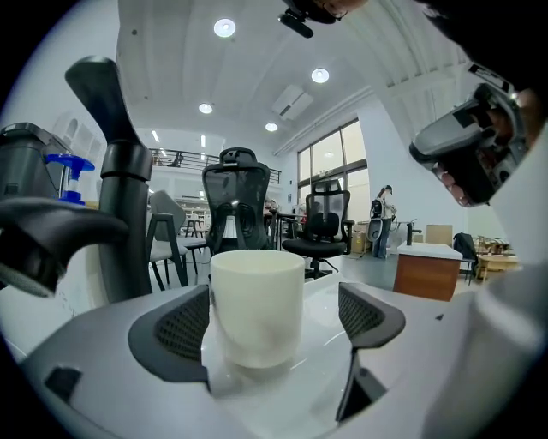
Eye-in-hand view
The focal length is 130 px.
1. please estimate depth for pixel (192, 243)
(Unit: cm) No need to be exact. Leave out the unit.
90
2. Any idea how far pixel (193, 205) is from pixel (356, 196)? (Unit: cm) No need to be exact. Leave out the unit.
623
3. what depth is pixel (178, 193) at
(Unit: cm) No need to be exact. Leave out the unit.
445
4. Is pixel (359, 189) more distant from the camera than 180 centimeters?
yep
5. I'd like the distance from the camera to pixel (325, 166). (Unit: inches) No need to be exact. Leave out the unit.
180
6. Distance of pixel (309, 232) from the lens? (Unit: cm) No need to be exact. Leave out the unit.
143
